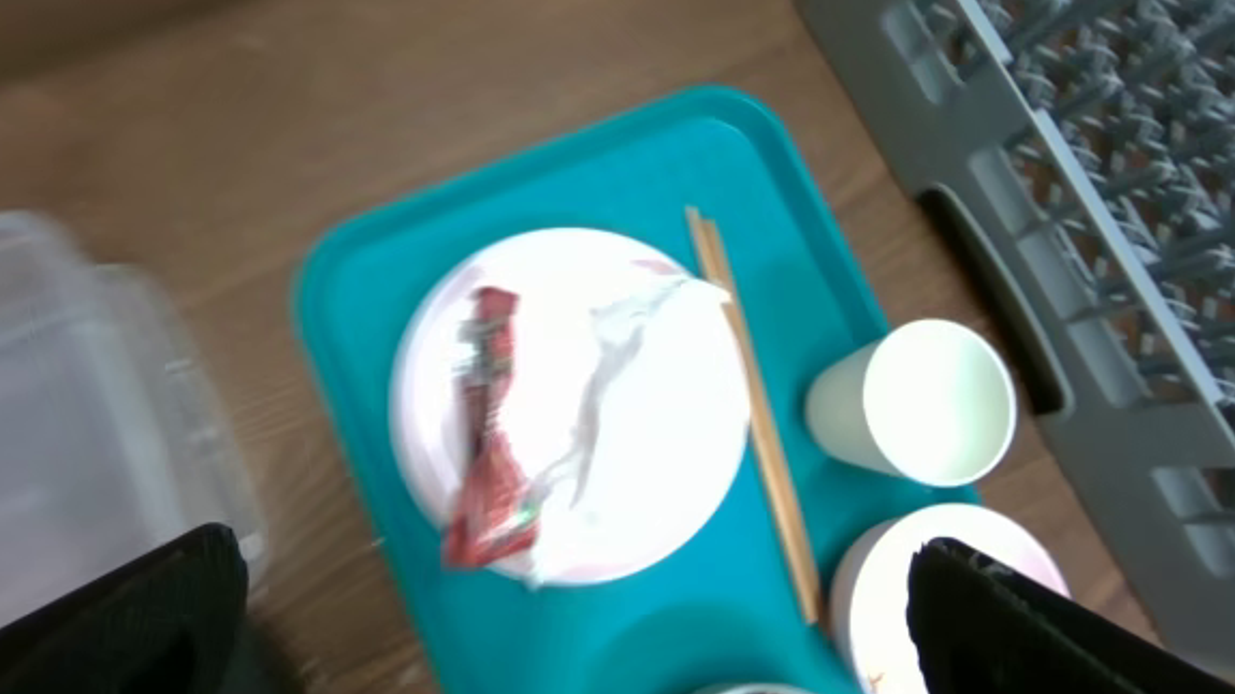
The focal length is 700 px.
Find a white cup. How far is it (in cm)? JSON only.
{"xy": [913, 400], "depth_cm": 33.3}
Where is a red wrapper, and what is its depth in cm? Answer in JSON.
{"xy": [495, 527], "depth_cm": 33.7}
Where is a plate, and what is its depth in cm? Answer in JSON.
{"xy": [570, 269], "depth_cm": 39.5}
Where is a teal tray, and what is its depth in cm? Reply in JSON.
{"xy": [656, 634], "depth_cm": 37.1}
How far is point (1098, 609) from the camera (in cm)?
40.3
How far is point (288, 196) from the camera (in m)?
0.397
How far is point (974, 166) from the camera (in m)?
0.385
